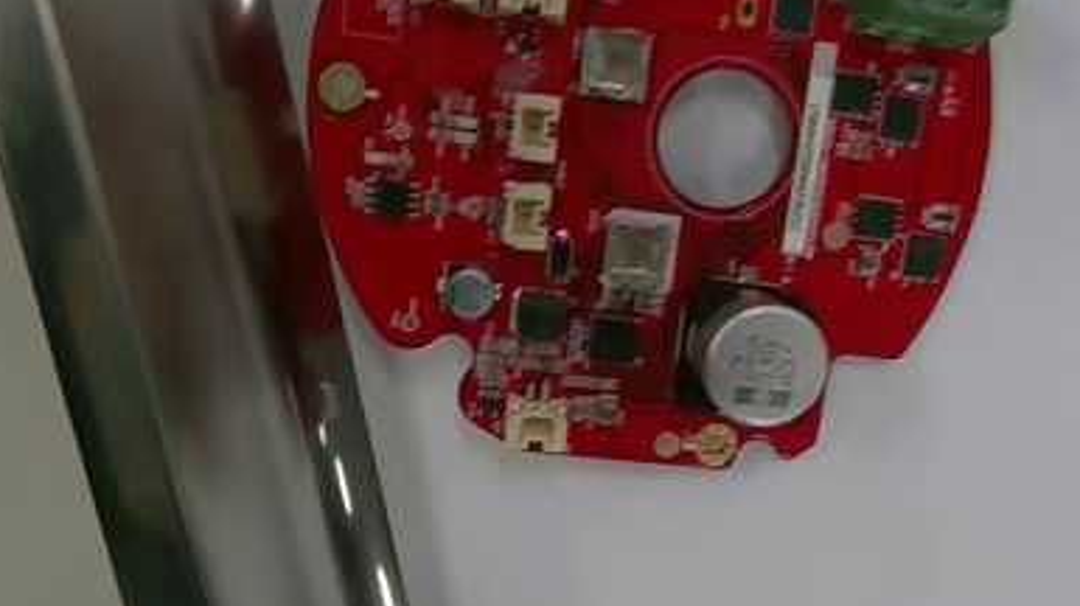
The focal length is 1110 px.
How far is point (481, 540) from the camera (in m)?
0.169
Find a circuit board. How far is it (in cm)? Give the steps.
Pixel: (486, 96)
Edges: (311, 47), (983, 165)
Size in the image = √((983 - 311)² + (165 - 47)²) = 682 px
True size ≈ 9.1 cm
Distance from the camera = focal length × true size / size in the image = 1110 × 9.1 / 682 = 14.8 cm
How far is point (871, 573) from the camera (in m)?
0.168
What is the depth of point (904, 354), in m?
0.160
